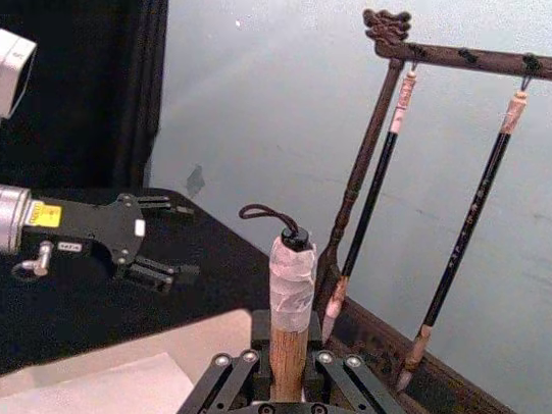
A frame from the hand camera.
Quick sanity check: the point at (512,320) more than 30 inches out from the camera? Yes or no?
No.
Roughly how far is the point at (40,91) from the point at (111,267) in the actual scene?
25.6 inches.
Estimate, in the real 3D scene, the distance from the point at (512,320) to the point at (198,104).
26.4 inches.
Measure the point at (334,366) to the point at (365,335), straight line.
10.1 inches.
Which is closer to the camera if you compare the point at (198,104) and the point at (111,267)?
The point at (111,267).
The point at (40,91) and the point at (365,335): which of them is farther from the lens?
The point at (40,91).
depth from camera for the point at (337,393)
4.7 inches.
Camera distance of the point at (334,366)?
5.1 inches.
